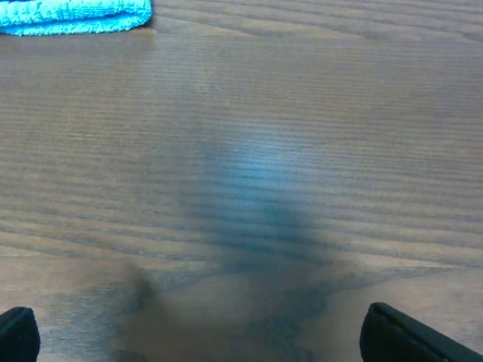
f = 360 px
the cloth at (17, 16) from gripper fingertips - 26 cm
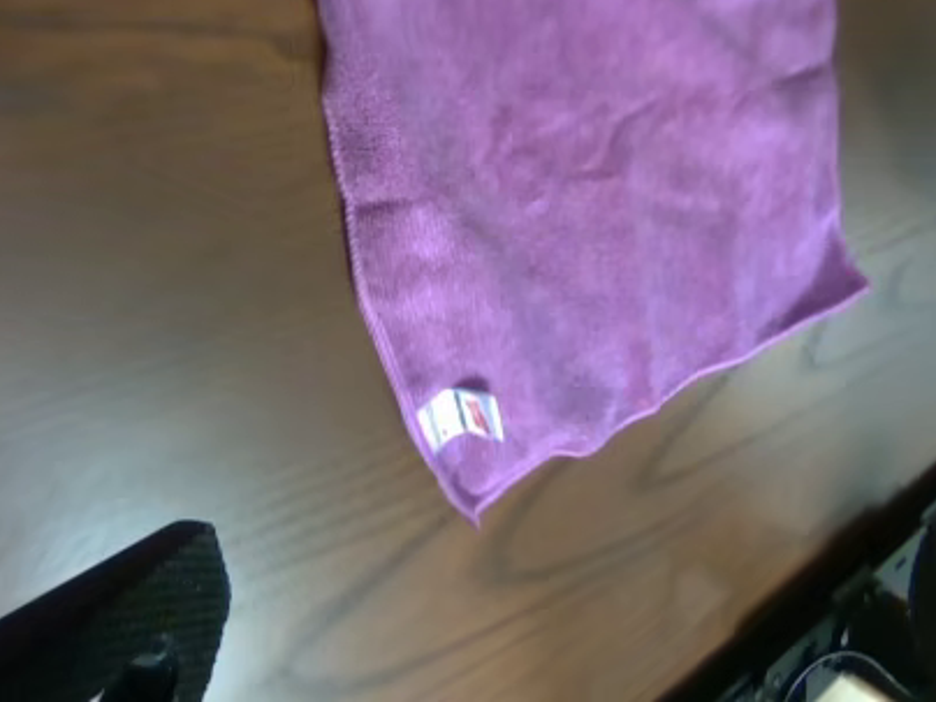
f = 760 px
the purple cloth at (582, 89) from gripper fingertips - 25 cm
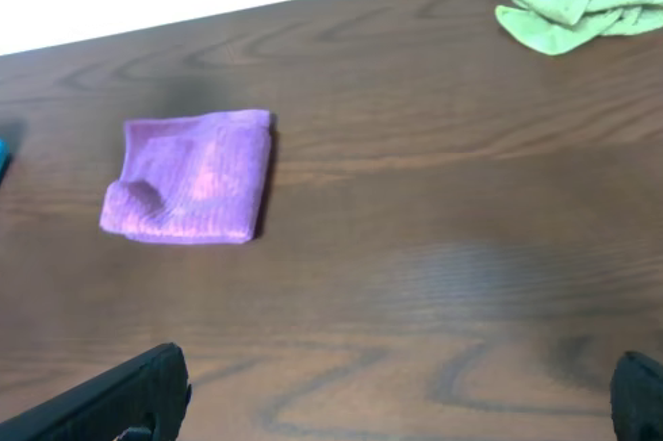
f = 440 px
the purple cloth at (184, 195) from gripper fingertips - 42 cm
